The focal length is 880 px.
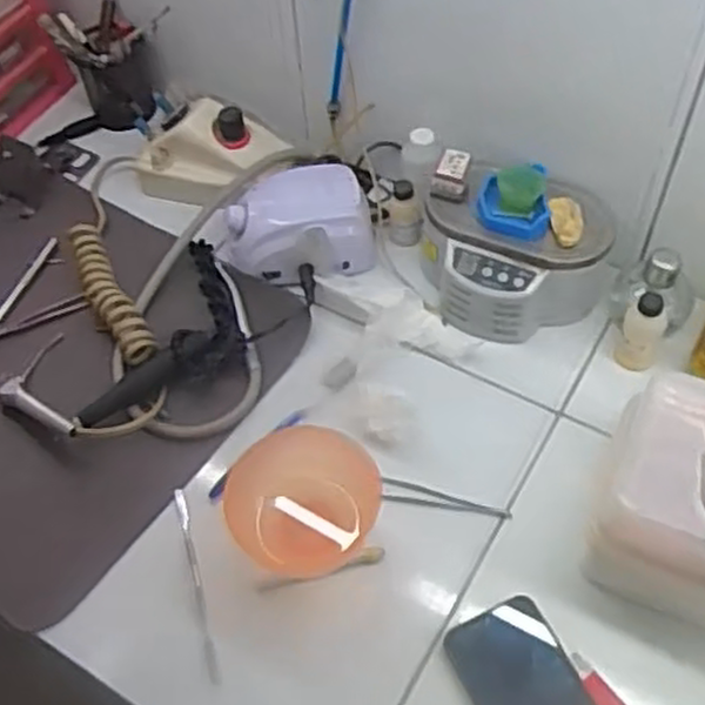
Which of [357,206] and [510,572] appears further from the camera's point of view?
[357,206]

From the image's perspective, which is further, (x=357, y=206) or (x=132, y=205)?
(x=132, y=205)

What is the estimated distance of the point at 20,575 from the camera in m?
0.739

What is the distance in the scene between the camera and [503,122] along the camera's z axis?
0.853 meters

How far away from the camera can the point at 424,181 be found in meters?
0.924

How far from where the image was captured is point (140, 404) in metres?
0.816

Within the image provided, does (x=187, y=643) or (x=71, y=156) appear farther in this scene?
(x=71, y=156)

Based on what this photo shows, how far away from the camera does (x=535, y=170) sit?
2.718 feet

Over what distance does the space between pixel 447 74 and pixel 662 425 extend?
388mm

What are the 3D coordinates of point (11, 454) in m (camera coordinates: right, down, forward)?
(-0.313, 0.093, 0.802)

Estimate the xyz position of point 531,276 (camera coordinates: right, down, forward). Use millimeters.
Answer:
(163, -69, 803)

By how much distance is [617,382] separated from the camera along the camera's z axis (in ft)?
2.737

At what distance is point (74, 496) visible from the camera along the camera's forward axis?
2.573 feet

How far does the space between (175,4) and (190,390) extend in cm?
43.0

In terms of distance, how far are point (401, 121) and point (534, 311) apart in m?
0.243

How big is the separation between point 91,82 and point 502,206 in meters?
0.540

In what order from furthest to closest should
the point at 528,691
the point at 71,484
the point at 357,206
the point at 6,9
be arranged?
the point at 6,9 → the point at 357,206 → the point at 71,484 → the point at 528,691

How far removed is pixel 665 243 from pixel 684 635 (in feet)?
1.217

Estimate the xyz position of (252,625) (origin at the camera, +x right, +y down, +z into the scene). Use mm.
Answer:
(-81, 219, 710)

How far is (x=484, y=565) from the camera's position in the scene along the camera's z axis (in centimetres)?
72.6

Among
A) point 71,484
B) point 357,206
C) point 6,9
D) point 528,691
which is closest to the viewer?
point 528,691

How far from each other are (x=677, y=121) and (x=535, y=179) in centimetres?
13.2

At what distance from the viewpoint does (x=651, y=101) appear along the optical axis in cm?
78.0
